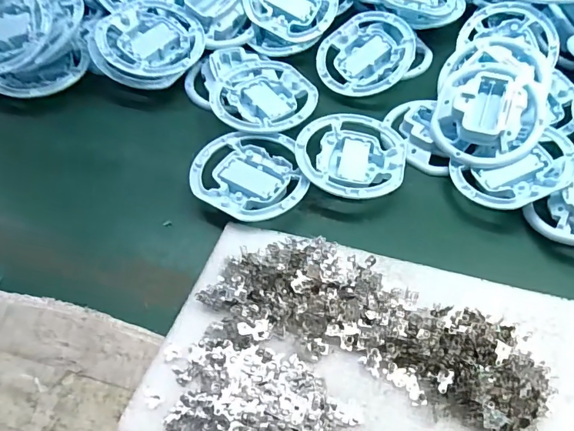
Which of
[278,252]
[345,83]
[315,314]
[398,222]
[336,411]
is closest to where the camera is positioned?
[336,411]

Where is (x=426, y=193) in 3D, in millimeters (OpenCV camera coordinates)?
(131, -20, 403)

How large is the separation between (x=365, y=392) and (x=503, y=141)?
0.261 m

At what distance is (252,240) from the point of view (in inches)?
14.39

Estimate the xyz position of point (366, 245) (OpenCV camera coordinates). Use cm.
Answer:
(6.9, 2.7, 37.0)

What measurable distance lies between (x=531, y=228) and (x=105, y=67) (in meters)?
0.452

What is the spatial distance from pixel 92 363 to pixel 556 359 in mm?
334

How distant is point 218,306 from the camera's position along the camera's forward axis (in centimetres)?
32.7

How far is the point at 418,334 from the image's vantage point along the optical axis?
300 millimetres

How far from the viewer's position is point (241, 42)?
0.533 metres

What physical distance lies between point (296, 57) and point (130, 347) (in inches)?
14.39

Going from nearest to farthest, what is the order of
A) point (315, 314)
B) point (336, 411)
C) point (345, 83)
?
point (336, 411) < point (315, 314) < point (345, 83)

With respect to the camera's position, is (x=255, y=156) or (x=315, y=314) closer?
(x=315, y=314)

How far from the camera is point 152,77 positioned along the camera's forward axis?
48.5 cm

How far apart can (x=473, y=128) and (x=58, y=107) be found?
437mm

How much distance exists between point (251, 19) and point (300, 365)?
406mm

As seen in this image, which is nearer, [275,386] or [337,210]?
[275,386]

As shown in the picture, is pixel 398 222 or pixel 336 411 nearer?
pixel 336 411

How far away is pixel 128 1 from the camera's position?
553mm

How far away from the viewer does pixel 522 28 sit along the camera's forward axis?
49.9cm

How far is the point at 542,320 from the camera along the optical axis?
12.20 inches

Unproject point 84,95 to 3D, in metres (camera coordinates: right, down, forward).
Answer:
(-0.221, -0.130, 0.527)

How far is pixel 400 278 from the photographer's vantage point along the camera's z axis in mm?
339
